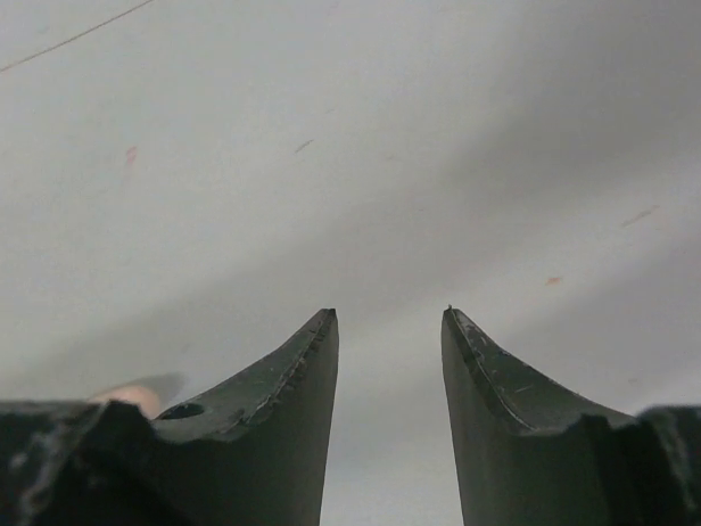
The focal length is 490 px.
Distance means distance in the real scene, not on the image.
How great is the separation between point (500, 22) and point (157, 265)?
0.17 meters

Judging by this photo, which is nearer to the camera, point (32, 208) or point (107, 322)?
point (32, 208)

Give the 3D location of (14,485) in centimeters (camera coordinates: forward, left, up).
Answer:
(3.3, 2.1, -1.4)

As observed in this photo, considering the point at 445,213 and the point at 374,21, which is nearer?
the point at 374,21

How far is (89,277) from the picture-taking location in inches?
7.96

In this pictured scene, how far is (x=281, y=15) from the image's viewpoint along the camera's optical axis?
0.572 feet

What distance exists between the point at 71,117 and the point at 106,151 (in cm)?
1.5

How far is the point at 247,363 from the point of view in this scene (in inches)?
9.53

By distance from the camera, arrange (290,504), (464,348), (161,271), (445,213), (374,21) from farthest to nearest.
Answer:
(445,213)
(161,271)
(374,21)
(464,348)
(290,504)

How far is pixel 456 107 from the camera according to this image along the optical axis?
0.21 meters

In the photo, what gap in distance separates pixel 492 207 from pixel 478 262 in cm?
3.0

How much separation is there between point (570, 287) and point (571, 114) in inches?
4.03

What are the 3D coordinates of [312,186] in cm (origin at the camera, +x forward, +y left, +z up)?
(20.7, 1.5, 3.2)

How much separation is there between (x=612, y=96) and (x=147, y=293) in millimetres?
229

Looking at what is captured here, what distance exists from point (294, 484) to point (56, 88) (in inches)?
6.13

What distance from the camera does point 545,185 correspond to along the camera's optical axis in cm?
23.7

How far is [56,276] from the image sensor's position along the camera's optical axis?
0.653 feet

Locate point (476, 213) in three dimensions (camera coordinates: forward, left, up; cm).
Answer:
(23.4, -6.1, 2.4)

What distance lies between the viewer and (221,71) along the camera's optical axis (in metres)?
0.18

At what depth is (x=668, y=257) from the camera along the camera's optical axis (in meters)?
0.28

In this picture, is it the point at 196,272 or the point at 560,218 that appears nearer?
the point at 196,272

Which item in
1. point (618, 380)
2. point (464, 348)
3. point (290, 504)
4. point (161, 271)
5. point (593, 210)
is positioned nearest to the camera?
point (290, 504)

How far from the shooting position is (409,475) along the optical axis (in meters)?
0.32
